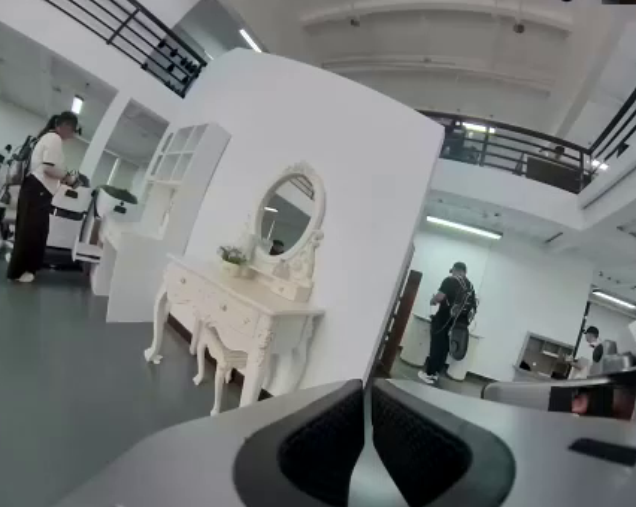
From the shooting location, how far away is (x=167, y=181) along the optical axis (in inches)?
81.52

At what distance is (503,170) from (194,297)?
3473 millimetres

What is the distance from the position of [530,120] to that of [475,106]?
3.445 ft

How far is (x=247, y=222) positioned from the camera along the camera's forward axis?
5.359 ft

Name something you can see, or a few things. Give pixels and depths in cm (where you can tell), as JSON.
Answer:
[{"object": "white carved dressing table", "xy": [236, 310], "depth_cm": 98.2}, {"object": "oval mirror", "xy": [287, 213]}]

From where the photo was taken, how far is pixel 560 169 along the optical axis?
1826 millimetres

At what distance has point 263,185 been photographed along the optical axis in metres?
1.73

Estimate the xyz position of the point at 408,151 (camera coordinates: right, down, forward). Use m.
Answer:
(0.513, -0.623, 1.209)

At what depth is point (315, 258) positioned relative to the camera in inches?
53.46

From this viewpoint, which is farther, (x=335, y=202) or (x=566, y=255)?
(x=566, y=255)

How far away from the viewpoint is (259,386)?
0.90 metres

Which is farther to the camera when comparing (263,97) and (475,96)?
(475,96)

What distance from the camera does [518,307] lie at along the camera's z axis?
257.9 centimetres

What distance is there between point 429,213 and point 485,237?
1047mm

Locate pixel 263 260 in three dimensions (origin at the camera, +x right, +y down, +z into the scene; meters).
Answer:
(-0.358, 0.042, 1.501)

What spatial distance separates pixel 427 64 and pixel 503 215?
3915 millimetres

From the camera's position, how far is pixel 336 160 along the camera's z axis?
143.7 centimetres

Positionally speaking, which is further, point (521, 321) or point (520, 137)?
point (521, 321)
